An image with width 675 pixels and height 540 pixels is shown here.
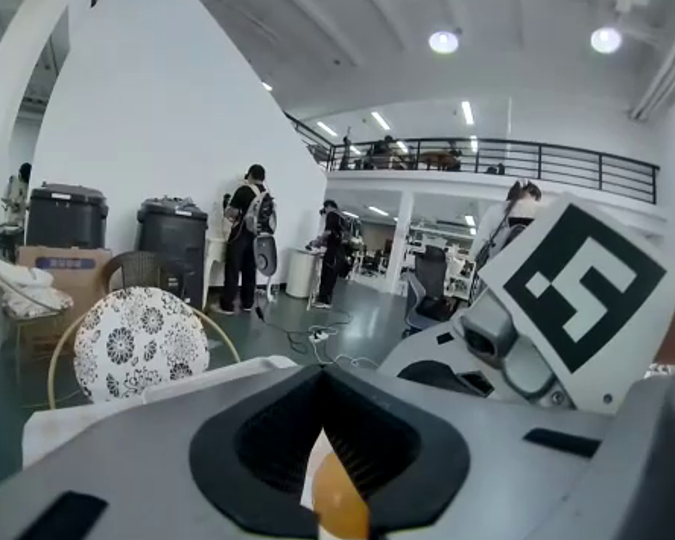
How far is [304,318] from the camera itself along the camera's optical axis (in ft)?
8.64

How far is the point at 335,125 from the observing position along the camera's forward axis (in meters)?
6.40

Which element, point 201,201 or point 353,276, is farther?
point 353,276

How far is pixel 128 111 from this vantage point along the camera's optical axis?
131.8 cm

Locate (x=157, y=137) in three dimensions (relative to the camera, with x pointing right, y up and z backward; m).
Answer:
(-1.725, 1.277, -1.623)

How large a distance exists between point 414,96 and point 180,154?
17.920 feet

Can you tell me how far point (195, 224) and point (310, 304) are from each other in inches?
75.23

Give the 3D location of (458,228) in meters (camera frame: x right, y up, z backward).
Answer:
(3.223, 1.056, -5.745)

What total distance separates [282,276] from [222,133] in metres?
2.12

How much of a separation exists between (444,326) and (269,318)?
7.865 ft

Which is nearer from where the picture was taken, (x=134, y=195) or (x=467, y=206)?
(x=134, y=195)

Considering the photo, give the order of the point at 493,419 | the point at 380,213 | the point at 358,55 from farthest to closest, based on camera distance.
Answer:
1. the point at 380,213
2. the point at 358,55
3. the point at 493,419

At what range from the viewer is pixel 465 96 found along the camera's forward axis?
421.7cm

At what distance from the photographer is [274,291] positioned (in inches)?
123.61

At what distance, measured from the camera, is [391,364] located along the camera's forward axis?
0.534ft

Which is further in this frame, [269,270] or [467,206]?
[467,206]

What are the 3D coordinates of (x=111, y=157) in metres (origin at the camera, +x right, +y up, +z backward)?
(-1.981, 0.983, -1.336)

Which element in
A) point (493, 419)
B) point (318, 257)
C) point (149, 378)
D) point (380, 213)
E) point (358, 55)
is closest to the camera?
point (493, 419)

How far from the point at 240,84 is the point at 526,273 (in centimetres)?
329.6

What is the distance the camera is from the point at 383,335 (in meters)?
2.72

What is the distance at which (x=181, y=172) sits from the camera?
1935 millimetres

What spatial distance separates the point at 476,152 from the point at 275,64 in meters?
5.51

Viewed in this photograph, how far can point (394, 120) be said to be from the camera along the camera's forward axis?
5907 mm
